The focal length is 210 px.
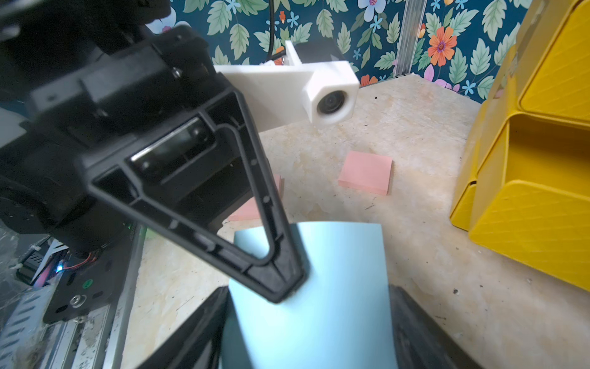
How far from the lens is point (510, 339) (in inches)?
7.35

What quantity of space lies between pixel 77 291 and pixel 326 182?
0.345 m

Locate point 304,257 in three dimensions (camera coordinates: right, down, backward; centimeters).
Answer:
(0.4, 2.3, -7.2)

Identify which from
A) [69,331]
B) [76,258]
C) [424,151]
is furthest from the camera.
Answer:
[424,151]

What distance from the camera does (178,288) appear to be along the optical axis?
0.850ft

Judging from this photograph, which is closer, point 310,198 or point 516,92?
point 516,92

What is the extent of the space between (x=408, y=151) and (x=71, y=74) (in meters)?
0.419

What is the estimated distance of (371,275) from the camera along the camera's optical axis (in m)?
0.076

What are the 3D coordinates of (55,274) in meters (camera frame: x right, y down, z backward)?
(-0.298, 0.104, -0.278)

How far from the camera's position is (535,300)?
0.666 ft

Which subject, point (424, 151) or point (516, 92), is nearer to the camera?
point (516, 92)

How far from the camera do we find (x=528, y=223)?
15.1 centimetres

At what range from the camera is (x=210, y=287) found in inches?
10.06

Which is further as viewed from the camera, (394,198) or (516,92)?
(394,198)

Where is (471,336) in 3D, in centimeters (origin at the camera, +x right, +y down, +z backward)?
(16.5, 13.3, -19.2)

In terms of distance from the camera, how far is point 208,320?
7.8 centimetres

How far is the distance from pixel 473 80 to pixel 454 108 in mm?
129

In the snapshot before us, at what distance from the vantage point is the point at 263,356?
0.070 m

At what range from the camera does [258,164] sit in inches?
3.29

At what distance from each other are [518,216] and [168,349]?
22.6 cm

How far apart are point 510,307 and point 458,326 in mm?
59

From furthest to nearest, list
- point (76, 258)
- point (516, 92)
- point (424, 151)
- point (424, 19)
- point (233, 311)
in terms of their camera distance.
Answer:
point (424, 19) > point (424, 151) > point (76, 258) > point (516, 92) > point (233, 311)

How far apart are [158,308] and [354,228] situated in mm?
271
